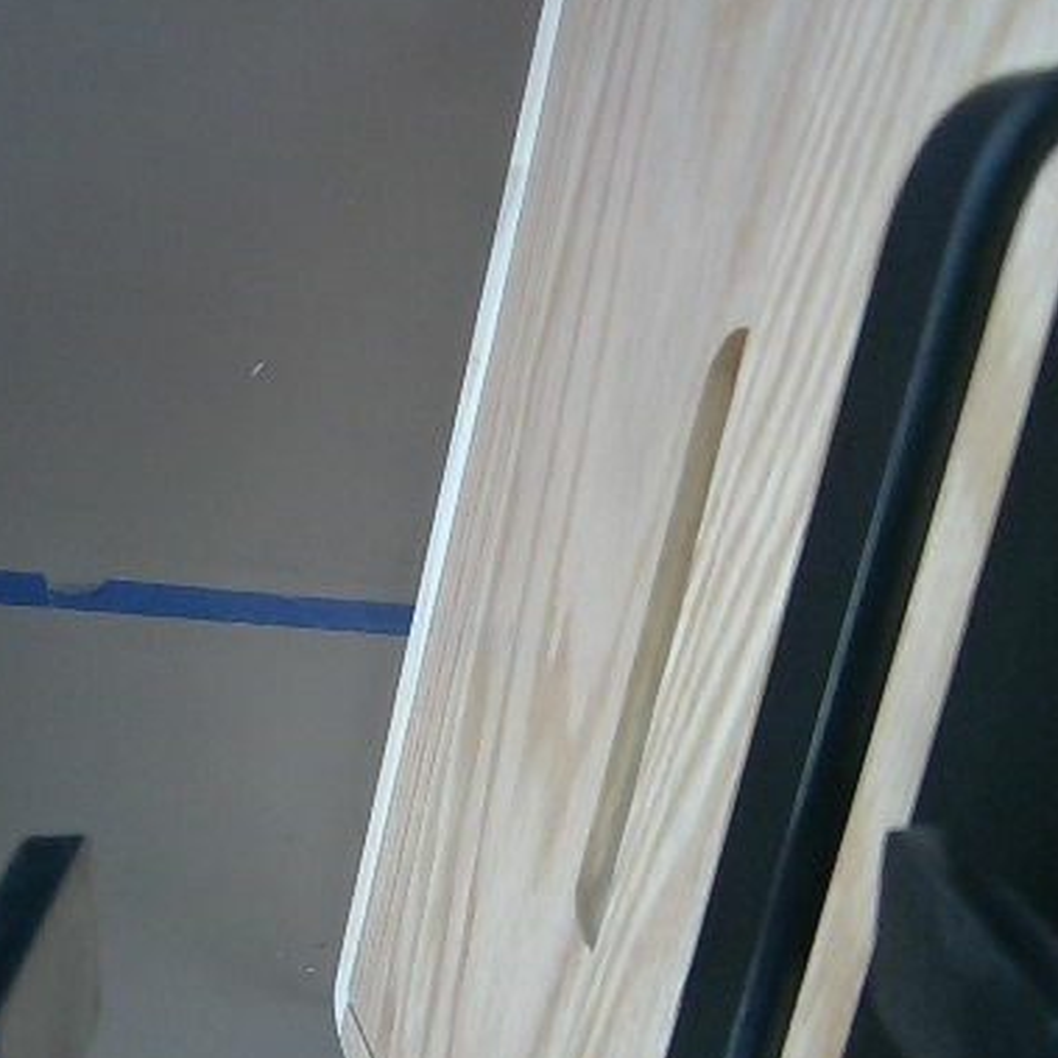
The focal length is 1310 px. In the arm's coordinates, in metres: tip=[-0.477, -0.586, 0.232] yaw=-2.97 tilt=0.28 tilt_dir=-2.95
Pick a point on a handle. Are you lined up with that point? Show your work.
Handle: pixel (869, 618)
Where the gripper would land: (226, 540)
Gap right in the image ~ 0.034 m
Gap up in the image ~ 0.035 m, after correcting for the viewing angle (in raw pixels, the point is below the landing spot)
Image right, in the arm's axes = (cos(yaw), sin(yaw)) = (cos(-2.97), sin(-2.97)) = (-0.985, -0.171)
Image up, in the arm's axes = (-sin(yaw), cos(yaw)) = (0.171, -0.985)
Move = gap right * image right + gap up * image up = 0.034 * (-0.985, -0.171) + 0.035 * (0.171, -0.985) = (-0.028, -0.040) m
Goal = tip + move = (-0.477, -0.586) + (-0.028, -0.040) = (-0.505, -0.626) m
Length of the move = sqrt((-0.028)**2 + (-0.040)**2) = 0.049 m
Lined up (within 0.02 m)? 0.049 >= 0.02, so no
